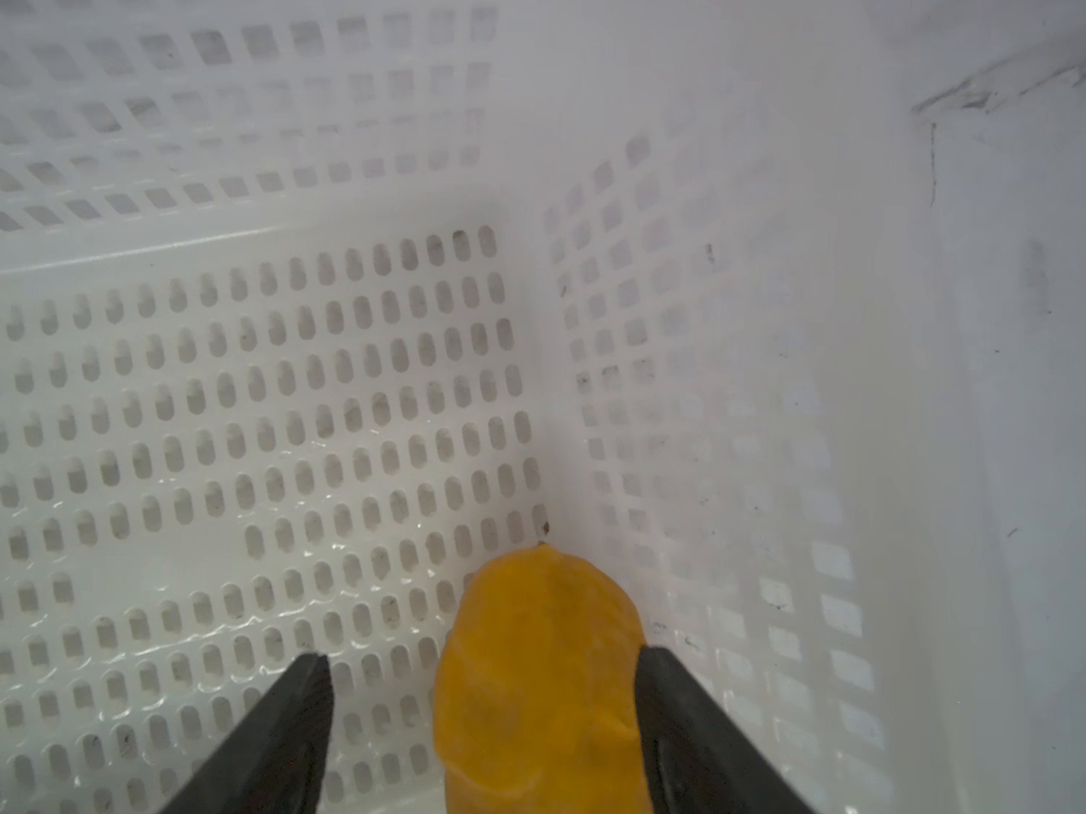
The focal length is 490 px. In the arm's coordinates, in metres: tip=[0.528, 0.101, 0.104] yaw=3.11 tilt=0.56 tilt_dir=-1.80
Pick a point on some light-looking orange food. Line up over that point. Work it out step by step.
Light-looking orange food: at (539, 751)
Spot straight below the gripper: (453, 594)
Offset right in the image ≈ 0.018 m
Offset up in the image ≈ -0.025 m
Image right, in the arm's axes = (cos(yaw), sin(yaw)) = (cos(3.11), sin(3.11)) = (-1.000, 0.032)
Image up, in the arm's axes = (-sin(yaw), cos(yaw)) = (-0.032, -1.000)
Move = offset right × image right + offset up × image up = 0.018 × (-1.000, 0.032) + (-0.025) × (-0.032, -1.000) = (-0.017, 0.026) m
Goal = tip + move = (0.528, 0.101) + (-0.017, 0.026) = (0.511, 0.127) m
Distance to move = √((-0.017)² + 0.026²) = 0.031 m
Lined up before the move (within 0.02 m)? 0.031 ≥ 0.02, so no
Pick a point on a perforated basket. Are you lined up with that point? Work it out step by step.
Perforated basket: at (301, 290)
Spot straight below the gripper: (453, 594)
Offset right in the image ≈ -0.051 m
Offset up in the image ≈ 0.091 m
Image right, in the arm's axes = (cos(yaw), sin(yaw)) = (cos(3.11), sin(3.11)) = (-1.000, 0.032)
Image up, in the arm's axes = (-sin(yaw), cos(yaw)) = (-0.032, -1.000)
Move = offset right × image right + offset up × image up = -0.051 × (-1.000, 0.032) + 0.091 × (-0.032, -1.000) = (0.048, -0.093) m
Goal = tip + move = (0.528, 0.101) + (0.048, -0.093) = (0.576, 0.008) m
Distance to move = √(0.048² + (-0.093)²) = 0.105 m
Lined up (within 0.02 m)? 0.105 ≥ 0.02, so no
